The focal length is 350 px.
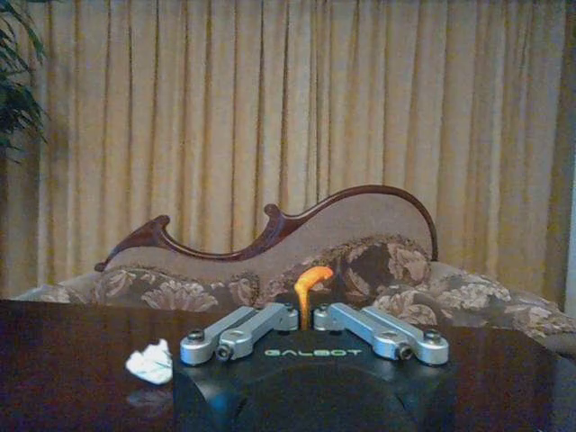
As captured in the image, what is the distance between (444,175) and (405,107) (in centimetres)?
49.0

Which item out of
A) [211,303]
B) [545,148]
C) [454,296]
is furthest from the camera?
[545,148]

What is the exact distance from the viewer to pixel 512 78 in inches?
84.84

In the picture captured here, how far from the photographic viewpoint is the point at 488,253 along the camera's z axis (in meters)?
2.170

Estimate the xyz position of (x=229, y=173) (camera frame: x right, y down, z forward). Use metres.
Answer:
(-0.350, -0.291, 2.269)

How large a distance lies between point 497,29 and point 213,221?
2.142 meters

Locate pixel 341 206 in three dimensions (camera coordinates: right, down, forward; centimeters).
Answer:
(27.7, -5.8, 171.4)

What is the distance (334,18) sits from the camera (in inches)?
87.25

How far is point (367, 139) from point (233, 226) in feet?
3.357

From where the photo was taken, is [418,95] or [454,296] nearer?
[454,296]

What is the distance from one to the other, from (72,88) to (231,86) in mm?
1077

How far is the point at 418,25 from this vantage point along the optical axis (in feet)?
7.168

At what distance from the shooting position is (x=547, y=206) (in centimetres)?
216.1

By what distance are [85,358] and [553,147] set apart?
2632 mm

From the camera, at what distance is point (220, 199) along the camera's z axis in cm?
228.6

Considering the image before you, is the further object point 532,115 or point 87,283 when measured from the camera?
point 532,115

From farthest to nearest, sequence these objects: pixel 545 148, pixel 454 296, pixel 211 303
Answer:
pixel 545 148 → pixel 211 303 → pixel 454 296

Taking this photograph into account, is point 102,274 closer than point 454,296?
No

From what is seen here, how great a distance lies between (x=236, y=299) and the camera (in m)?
1.534

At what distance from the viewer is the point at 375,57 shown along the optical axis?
220.7 cm

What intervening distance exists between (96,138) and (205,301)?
1519 millimetres

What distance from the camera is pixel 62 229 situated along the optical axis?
237.1cm

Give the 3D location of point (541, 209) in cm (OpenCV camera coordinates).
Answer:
(159.6, -5.8, 217.0)
